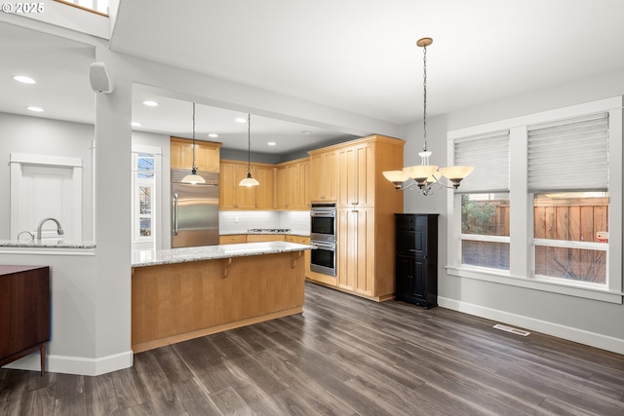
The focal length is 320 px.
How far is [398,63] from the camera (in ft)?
9.82

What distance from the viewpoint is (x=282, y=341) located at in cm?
336

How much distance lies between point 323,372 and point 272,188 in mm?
5402

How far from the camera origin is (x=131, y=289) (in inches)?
115

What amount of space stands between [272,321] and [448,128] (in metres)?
3.53

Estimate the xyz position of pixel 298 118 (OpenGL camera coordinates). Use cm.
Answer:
(-16, 110, -395)

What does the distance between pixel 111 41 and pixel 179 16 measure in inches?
30.3

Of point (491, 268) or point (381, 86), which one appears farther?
point (491, 268)

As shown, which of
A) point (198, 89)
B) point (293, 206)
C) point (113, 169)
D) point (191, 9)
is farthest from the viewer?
point (293, 206)

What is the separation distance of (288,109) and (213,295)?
229cm

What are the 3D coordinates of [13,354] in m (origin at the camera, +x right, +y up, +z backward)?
(-2.20, -1.07, -2.37)

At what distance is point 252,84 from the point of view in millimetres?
3471

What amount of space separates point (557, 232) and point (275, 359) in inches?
134

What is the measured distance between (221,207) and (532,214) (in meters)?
5.42

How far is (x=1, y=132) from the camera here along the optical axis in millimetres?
4500

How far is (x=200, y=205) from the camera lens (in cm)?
610

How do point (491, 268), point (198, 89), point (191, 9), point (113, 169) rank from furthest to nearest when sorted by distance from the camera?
point (491, 268) → point (198, 89) → point (113, 169) → point (191, 9)

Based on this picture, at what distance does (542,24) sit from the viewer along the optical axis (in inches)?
92.7

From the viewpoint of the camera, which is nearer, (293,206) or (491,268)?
(491,268)

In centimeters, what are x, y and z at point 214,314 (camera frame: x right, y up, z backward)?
(-108, -117, -356)

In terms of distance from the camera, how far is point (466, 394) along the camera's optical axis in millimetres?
2398

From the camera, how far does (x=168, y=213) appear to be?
5.70 metres
